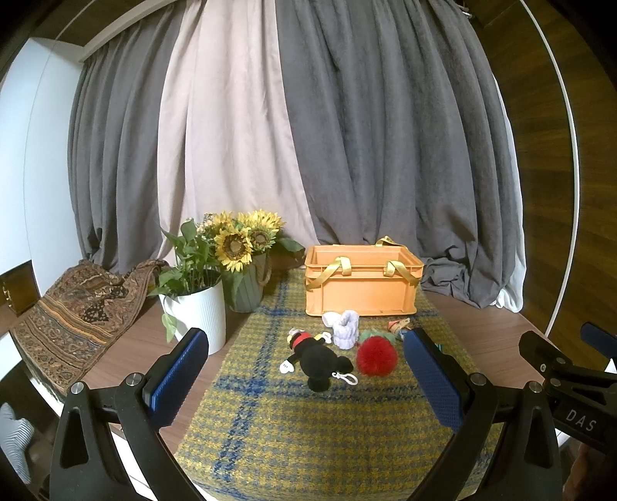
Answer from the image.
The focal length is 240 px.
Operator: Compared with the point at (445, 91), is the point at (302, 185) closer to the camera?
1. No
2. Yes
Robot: 1
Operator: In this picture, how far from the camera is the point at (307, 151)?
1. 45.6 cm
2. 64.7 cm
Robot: 2
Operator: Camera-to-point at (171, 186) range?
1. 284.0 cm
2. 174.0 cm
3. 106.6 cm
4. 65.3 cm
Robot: 4
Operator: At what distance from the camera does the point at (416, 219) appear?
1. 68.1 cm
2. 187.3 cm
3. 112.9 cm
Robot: 1
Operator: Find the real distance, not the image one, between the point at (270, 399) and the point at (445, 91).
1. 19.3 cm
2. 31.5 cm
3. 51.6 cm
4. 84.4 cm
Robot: 4
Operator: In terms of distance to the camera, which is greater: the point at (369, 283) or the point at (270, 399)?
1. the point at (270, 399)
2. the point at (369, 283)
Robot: 2
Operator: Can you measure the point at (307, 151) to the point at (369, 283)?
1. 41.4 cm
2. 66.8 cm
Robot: 1
